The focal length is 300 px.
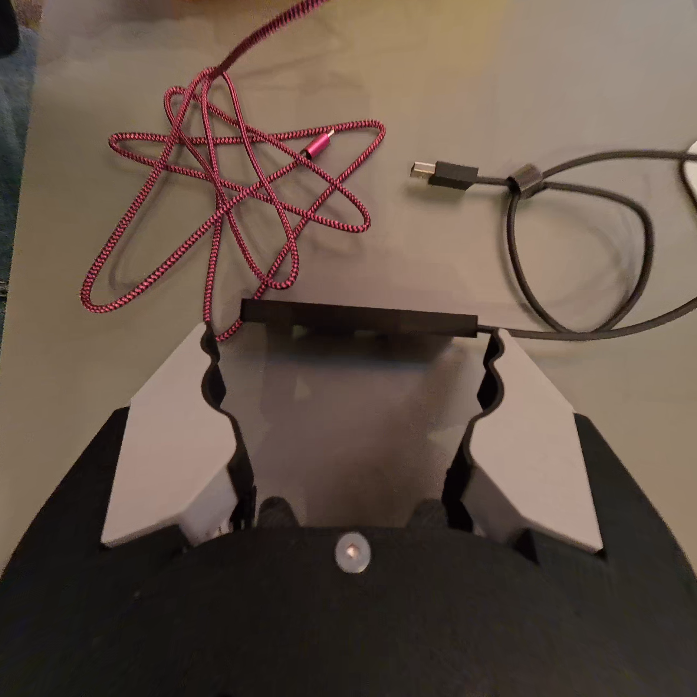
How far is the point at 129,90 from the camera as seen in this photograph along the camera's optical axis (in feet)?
0.656

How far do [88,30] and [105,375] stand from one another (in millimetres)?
249

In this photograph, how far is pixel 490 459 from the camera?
69mm

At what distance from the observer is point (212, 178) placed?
0.176 metres

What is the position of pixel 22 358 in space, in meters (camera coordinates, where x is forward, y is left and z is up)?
(0.160, 0.173, -0.005)

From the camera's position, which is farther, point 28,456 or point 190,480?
point 28,456

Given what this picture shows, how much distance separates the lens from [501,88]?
0.201 meters

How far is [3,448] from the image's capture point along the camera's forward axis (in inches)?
5.91

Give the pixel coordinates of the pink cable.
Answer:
[234,199]

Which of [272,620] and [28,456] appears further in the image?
[28,456]

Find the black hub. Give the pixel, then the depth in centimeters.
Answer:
(358, 318), 13.9 centimeters

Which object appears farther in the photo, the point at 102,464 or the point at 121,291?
the point at 121,291

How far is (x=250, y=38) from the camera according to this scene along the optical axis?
0.175 m

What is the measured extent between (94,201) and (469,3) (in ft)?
0.968

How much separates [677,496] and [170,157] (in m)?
0.337

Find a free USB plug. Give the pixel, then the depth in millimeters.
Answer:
(444,175), 175 millimeters

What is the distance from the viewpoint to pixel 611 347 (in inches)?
6.38

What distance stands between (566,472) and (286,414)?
12.0 cm

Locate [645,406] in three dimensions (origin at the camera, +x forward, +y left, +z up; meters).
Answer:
(0.155, -0.156, -0.030)

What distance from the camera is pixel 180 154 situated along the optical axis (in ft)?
0.620
